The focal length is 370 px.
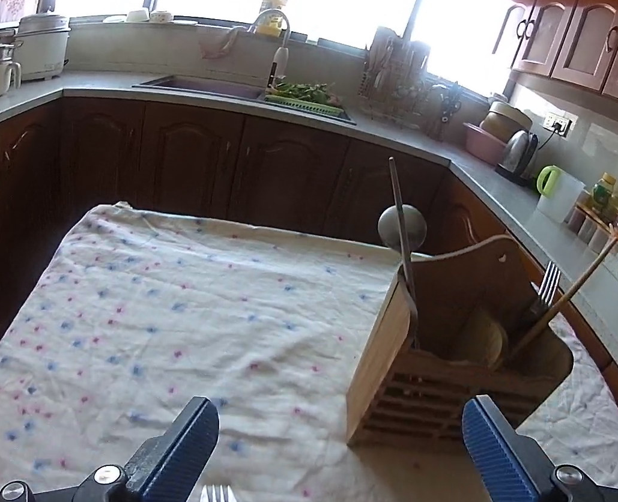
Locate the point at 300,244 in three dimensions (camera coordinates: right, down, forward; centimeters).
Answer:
(-1.2, -0.9, 50.8)

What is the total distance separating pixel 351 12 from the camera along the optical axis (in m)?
1.561

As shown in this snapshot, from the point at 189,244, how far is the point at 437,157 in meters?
1.000

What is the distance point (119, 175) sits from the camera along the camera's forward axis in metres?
1.210

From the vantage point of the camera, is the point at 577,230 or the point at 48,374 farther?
the point at 577,230

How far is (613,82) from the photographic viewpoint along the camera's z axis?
0.743 m

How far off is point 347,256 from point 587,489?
465mm

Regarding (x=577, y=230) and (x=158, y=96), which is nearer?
(x=577, y=230)

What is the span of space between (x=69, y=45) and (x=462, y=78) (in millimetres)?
2032

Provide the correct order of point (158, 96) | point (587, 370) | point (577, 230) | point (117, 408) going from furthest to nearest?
point (158, 96)
point (577, 230)
point (587, 370)
point (117, 408)

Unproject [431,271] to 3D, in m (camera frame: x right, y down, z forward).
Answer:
(0.087, 0.013, 0.256)

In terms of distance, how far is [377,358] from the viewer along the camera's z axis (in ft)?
0.829

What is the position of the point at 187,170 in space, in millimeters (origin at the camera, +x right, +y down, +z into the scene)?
(-421, -286, 1220)

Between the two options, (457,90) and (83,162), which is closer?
(83,162)

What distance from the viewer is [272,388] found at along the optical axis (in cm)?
30.2

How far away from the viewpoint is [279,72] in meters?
1.422

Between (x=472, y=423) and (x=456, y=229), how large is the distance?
3.539 feet

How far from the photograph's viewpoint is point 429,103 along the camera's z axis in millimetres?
1474

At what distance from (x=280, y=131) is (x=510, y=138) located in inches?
38.02

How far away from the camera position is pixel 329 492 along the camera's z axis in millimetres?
229

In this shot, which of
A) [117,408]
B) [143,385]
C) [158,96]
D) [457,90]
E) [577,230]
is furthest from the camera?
[457,90]

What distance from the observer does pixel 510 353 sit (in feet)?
0.865

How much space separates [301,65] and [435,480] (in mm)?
1635
